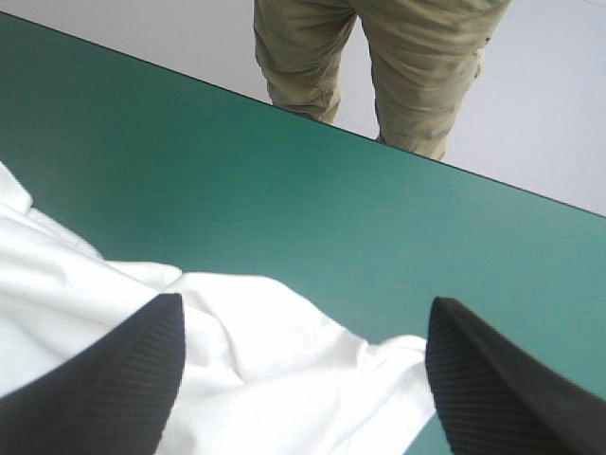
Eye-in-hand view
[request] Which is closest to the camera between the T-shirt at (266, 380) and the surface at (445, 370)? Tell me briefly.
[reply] The surface at (445, 370) is in front.
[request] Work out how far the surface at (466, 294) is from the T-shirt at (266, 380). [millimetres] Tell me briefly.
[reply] About 170 millimetres.
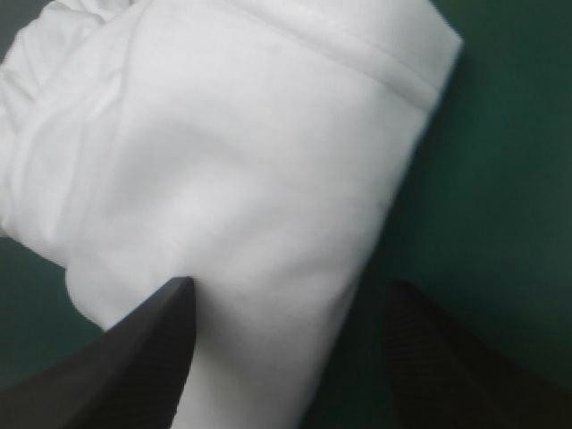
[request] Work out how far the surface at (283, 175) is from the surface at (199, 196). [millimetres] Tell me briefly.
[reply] About 26 millimetres.
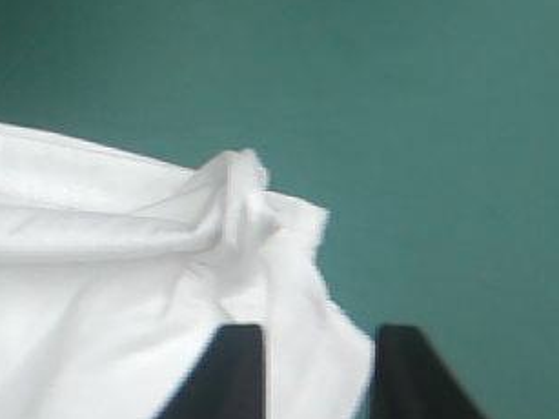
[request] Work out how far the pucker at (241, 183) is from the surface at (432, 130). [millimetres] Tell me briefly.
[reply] About 80 millimetres.
